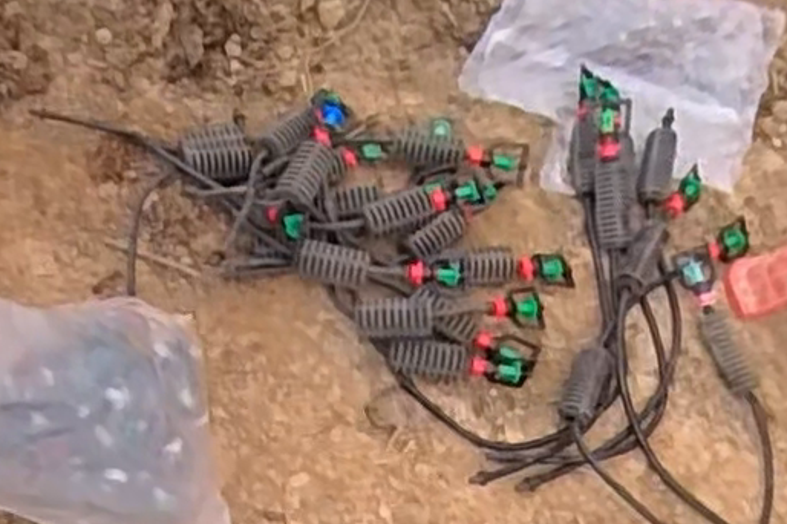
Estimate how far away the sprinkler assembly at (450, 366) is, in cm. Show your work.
Edge pixels: (383, 352), (533, 369)
True size ~ 11.7 cm
Size in the image = sqrt((533 - 383)**2 + (369 - 352)**2) = 151 px
Focal length ~ 950 px
Distance from the camera = focal length * true size / size in the image = 950 * 11.7 / 151 = 73.6 cm
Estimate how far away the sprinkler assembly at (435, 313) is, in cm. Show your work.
Edge pixels: (352, 320), (544, 305)
True size ~ 14.9 cm
Size in the image = sqrt((544 - 352)**2 + (320 - 305)**2) = 193 px
Distance from the camera = focal length * true size / size in the image = 950 * 14.9 / 193 = 73.3 cm
